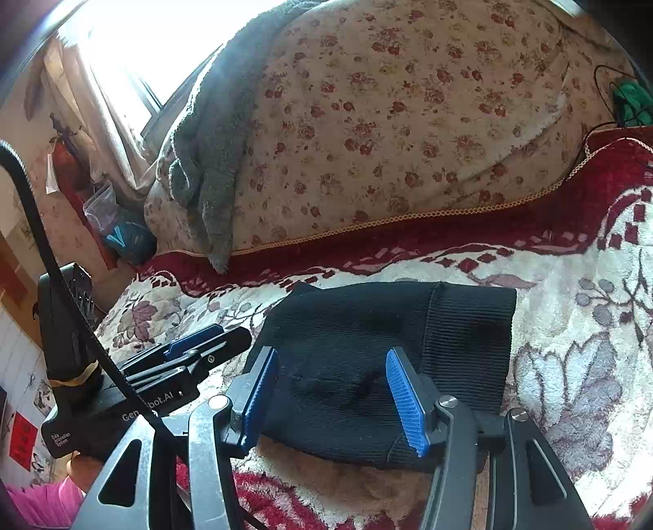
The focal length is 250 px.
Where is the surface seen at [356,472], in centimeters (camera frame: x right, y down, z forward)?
(2.2, 14.7, 16.3)

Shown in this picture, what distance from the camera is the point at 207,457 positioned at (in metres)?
0.050

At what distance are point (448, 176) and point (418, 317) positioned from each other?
1.033 ft

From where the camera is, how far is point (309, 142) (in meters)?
0.433

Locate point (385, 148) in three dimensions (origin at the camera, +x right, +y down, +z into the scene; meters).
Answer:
(0.097, -0.243, 0.378)

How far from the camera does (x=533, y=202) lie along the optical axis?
0.933 ft

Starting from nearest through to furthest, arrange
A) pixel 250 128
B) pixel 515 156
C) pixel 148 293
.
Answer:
pixel 515 156
pixel 250 128
pixel 148 293

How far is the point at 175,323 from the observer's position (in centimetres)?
58.0

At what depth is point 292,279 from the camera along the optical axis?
1.470 feet

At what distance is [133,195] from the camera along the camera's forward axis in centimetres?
80.8

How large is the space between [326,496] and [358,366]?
0.126 m

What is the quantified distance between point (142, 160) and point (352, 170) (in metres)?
0.987

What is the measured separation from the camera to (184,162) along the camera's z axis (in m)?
0.512

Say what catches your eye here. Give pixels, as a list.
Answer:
- window (134, 44)

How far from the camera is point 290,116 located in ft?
1.389

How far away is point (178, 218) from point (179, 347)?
0.690 meters

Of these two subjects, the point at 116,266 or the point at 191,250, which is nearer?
the point at 191,250

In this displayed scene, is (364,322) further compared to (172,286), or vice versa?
(172,286)
